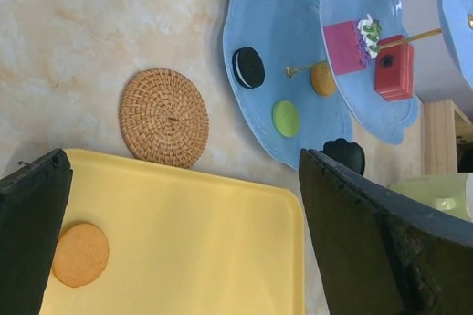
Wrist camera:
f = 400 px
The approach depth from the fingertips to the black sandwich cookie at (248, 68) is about 0.232 meters.
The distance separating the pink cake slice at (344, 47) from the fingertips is 0.260 meters.
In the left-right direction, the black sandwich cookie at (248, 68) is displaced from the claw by 0.072 meters right.
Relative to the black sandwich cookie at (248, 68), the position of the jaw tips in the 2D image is lower.
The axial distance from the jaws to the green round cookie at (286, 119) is 0.211 meters.
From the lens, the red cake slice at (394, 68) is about 0.420 meters away.
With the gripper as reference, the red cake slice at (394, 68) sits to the right.
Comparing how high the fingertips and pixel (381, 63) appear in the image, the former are lower.
